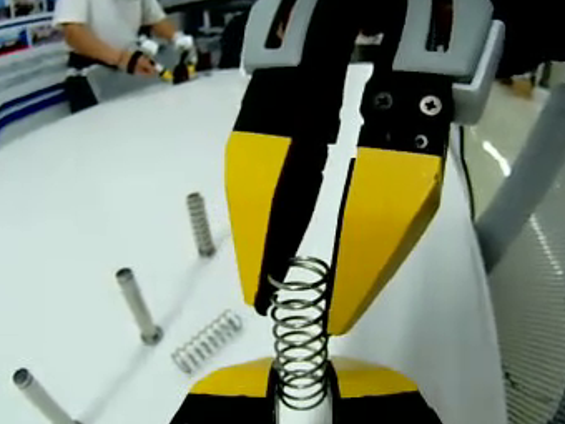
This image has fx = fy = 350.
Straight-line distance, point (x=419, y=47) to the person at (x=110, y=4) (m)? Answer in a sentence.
Point (x=419, y=47) and the person at (x=110, y=4) are 1.443 meters apart.
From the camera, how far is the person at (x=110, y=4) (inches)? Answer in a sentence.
Seen from the camera, the person at (x=110, y=4) lies at a depth of 42.5 inches.
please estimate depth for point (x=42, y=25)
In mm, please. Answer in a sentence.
Relative to the camera, point (x=42, y=25) sits at a depth of 1775 millimeters.
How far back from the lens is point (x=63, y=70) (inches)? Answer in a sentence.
Measured from the camera, point (x=63, y=70) is 81.6 inches away.
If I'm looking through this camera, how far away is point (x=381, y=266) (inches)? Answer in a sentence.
From the viewpoint of this photo, point (x=381, y=266) is 3.0 inches away.
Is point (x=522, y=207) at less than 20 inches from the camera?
Yes.
